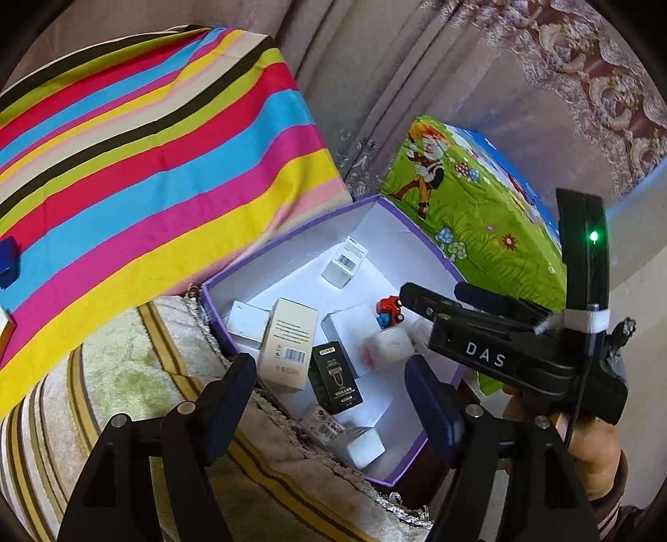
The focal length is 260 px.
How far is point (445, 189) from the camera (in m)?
0.536
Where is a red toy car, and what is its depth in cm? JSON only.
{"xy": [390, 305], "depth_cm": 38.2}
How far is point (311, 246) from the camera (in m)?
0.347
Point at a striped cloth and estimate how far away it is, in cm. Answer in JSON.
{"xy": [151, 156], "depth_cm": 24.4}
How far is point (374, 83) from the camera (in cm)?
71.7
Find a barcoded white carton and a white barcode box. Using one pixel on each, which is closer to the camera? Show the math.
Barcoded white carton: at (286, 350), depth ≈ 26.4 cm
White barcode box: at (350, 253), depth ≈ 38.4 cm
Compare the depths: 26.4 < 38.4
Answer: barcoded white carton
